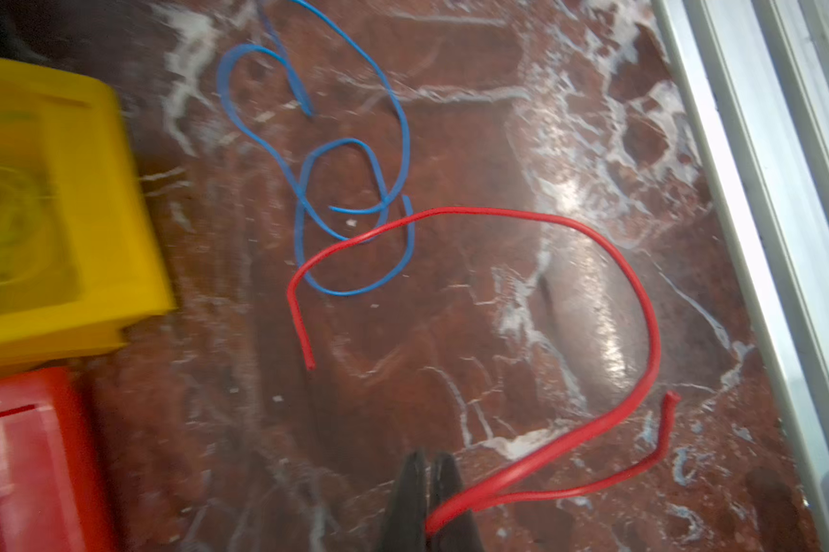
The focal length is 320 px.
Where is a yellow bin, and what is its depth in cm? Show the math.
Position in the image: (66, 269)
Edge pixels: (71, 73), (71, 356)
Size in pixels = 356 - 73 = 283 px
Actual size ~ 13.0 cm
Distance = focal length * actual size / size in pixels = 320 * 13.0 / 283 = 14.7 cm
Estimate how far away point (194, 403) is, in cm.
18.1
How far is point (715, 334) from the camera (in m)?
0.15
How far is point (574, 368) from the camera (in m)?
0.16
